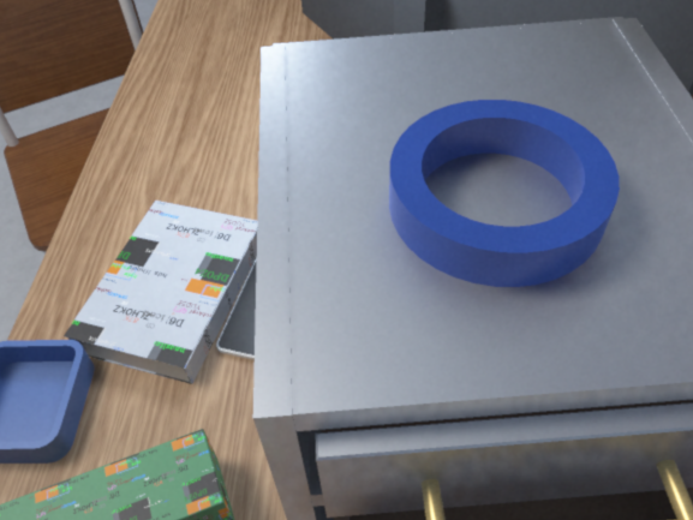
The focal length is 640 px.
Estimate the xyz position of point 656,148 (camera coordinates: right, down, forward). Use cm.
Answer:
(16.6, -6.0, 34.6)

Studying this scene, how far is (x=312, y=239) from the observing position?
1.028 feet

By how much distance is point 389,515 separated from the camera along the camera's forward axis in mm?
401

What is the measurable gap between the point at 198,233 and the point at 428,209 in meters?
0.539

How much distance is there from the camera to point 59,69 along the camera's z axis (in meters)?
1.557

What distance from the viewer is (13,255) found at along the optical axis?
200.0cm

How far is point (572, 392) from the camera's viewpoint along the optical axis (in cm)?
25.7

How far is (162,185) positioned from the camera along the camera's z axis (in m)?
0.892

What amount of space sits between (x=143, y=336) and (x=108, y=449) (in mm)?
119

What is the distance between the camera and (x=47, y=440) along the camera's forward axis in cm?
61.7

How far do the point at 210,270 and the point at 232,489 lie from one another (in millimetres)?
249

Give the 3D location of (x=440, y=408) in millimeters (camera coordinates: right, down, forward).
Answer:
(38, 60, 260)

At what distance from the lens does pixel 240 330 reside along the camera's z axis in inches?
28.43

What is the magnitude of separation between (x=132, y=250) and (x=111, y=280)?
0.048 m

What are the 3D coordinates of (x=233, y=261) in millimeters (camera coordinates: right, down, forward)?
(-133, 1, 753)

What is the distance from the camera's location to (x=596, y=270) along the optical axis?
0.966ft
